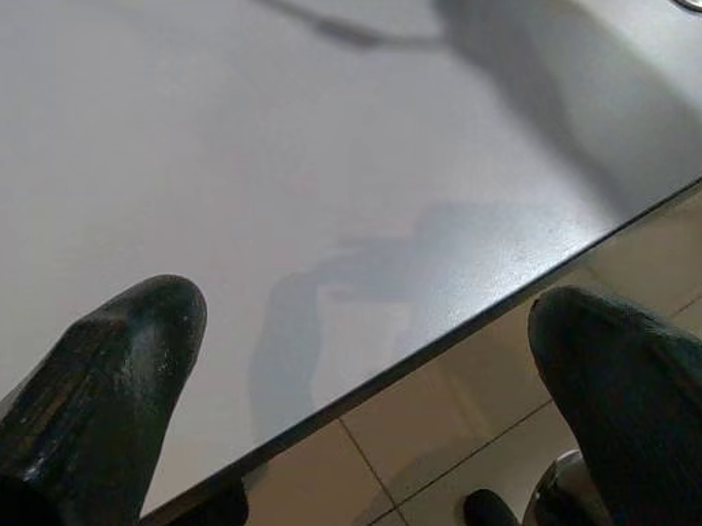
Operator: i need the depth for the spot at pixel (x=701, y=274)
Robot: 103.5 centimetres
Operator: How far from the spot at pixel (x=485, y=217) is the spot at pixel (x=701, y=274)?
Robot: 102.8 centimetres
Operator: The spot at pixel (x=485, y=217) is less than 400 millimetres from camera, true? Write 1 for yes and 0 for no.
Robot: 1
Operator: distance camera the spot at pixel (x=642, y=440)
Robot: 7.3 centimetres
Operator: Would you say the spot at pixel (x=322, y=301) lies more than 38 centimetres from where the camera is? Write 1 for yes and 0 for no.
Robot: 0
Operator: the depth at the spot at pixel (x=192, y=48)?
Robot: 23.3 centimetres
